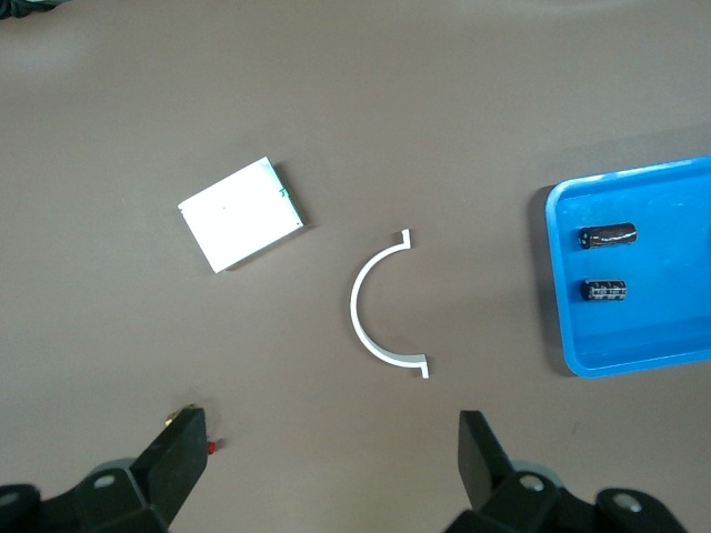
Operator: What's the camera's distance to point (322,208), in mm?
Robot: Around 580mm.
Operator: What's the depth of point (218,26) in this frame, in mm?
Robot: 561mm.
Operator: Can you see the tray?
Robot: Yep
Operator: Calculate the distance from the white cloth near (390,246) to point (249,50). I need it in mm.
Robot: This photo doesn't show any white cloth.
